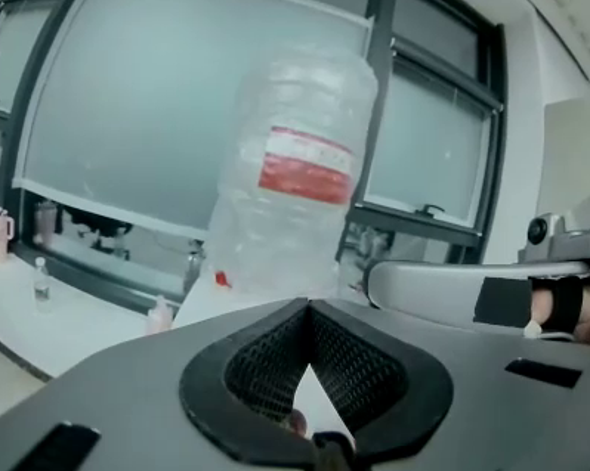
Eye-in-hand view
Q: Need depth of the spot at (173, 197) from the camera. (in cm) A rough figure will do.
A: 87 centimetres
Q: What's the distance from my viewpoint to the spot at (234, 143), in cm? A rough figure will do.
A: 34 centimetres
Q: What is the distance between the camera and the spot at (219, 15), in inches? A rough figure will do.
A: 27 inches
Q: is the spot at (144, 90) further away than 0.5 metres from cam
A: Yes
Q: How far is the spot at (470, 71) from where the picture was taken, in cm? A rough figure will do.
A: 97 centimetres
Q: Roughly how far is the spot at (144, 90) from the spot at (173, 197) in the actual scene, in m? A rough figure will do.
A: 0.49 metres
